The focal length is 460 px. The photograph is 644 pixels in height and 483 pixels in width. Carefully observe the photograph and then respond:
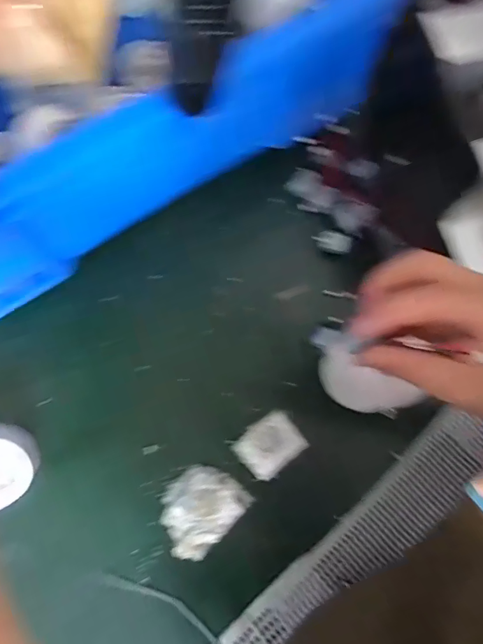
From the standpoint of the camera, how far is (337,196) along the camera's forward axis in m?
0.42

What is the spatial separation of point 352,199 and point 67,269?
9.92 inches

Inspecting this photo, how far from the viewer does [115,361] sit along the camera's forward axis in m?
0.47

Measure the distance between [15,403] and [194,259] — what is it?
215mm

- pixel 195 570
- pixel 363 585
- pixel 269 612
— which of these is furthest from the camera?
pixel 195 570

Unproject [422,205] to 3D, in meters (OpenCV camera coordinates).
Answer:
(0.158, -0.101, 0.399)

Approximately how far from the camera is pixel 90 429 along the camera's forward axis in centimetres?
45.4

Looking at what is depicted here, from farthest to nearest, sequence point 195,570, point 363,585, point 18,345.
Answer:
1. point 195,570
2. point 18,345
3. point 363,585

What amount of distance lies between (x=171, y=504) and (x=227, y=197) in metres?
0.28

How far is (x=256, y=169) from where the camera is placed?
1.396 feet

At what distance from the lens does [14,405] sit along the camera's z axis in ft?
1.39

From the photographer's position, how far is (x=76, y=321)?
1.485 feet

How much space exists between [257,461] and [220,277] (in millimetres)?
182

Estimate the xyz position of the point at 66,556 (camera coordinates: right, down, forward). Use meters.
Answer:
(-0.158, 0.212, 0.414)

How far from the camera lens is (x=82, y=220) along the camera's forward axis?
13.58 inches

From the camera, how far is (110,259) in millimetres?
457

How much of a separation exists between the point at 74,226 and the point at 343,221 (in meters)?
0.22

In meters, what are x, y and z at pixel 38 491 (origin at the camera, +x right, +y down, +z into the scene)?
(-0.185, 0.155, 0.419)

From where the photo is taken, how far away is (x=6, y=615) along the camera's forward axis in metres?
0.17

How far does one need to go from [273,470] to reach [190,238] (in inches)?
9.07

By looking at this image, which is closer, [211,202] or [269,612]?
[269,612]

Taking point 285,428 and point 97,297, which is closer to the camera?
point 285,428
